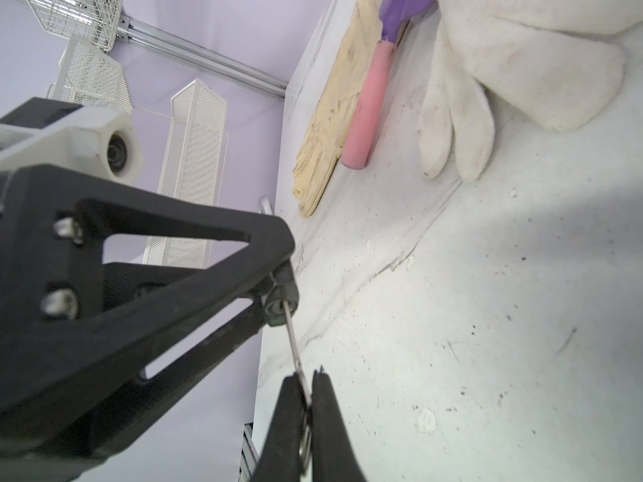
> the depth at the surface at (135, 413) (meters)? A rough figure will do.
0.09
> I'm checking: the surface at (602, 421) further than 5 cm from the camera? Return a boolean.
True
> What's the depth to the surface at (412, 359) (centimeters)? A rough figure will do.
19
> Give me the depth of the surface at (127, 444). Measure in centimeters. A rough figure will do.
9
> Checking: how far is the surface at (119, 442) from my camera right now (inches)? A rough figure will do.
3
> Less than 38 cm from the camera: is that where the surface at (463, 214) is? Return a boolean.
True
